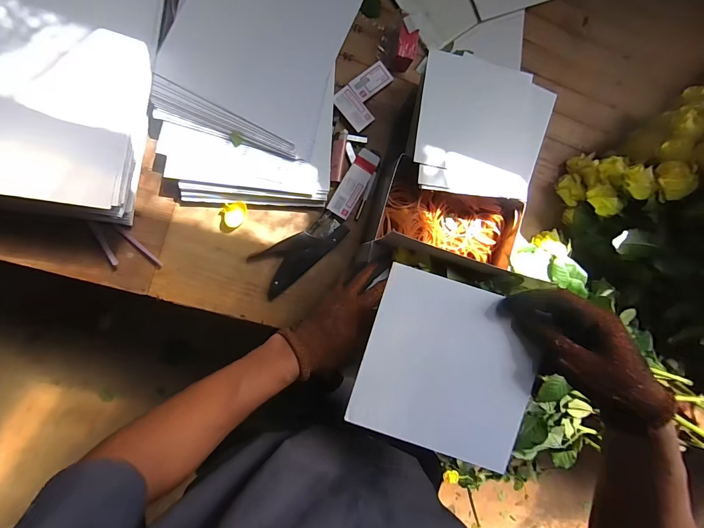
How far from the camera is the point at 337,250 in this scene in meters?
0.56

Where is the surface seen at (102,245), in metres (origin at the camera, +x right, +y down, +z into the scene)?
(-0.354, -0.026, 0.485)

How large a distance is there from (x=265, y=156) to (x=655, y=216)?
595mm

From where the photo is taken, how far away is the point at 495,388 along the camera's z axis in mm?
317

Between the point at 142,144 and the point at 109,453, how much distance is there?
0.39 meters

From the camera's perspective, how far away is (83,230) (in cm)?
48.0

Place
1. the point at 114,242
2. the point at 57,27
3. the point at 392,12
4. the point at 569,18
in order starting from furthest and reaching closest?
the point at 569,18 → the point at 392,12 → the point at 114,242 → the point at 57,27

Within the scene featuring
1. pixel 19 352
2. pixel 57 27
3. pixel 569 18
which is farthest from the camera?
pixel 19 352

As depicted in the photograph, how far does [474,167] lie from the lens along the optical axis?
18.34 inches

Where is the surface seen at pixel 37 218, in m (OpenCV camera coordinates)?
(-0.418, -0.060, 0.454)

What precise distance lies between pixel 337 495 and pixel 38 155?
47.2cm

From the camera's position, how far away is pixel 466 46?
1.919ft

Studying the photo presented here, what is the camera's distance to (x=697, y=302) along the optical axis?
559mm

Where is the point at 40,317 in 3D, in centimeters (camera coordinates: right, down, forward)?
(-105.3, 18.1, 115.4)

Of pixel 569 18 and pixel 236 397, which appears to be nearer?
pixel 236 397

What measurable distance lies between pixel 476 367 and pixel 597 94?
2.053 ft

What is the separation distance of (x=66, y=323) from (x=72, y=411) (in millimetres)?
341

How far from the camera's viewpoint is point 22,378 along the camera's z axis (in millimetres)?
1220

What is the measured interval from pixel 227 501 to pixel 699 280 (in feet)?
2.38

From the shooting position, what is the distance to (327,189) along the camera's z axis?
513mm

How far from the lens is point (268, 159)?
1.668ft

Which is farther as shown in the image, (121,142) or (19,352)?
(19,352)

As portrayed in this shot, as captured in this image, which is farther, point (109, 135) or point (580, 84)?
point (580, 84)
